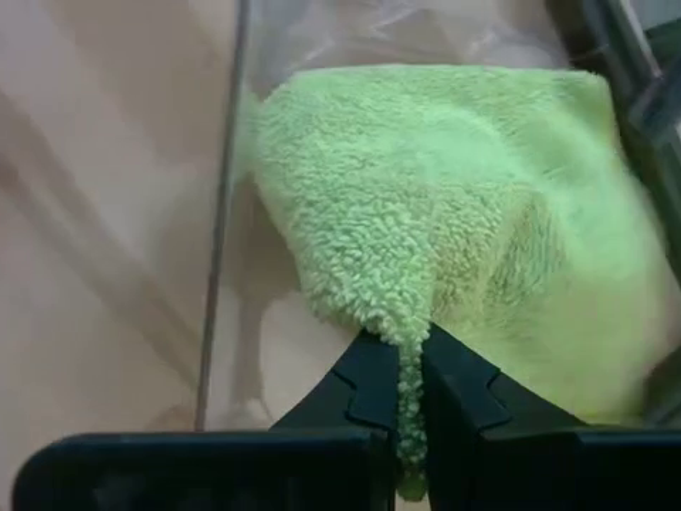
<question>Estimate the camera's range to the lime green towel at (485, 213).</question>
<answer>~5.2 in</answer>
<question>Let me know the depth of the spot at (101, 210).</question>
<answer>~7.2 in</answer>
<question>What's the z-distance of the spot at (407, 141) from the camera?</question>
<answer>~5.4 in</answer>
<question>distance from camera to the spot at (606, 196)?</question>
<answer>~7.4 in</answer>
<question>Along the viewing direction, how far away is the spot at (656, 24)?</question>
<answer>~8.3 in</answer>
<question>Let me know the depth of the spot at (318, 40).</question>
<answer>~7.4 in</answer>
